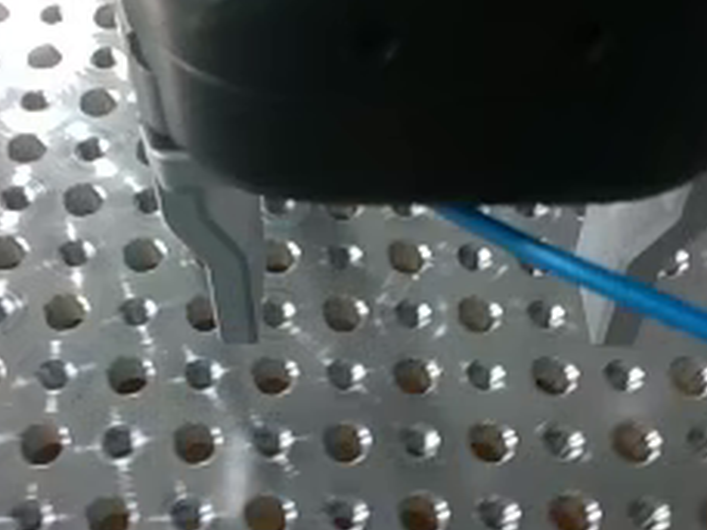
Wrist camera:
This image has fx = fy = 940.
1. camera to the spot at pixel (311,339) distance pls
~19.2 cm.
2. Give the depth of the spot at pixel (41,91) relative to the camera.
~22.4 cm.
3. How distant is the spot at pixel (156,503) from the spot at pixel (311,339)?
~4.4 cm.
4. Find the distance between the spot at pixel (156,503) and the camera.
~17.3 cm.
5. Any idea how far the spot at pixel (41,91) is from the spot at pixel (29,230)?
~4.0 cm.
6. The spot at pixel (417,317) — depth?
~19.9 cm.
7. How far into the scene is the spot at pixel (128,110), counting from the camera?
~22.2 cm.
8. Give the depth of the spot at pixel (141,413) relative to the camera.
~18.2 cm.
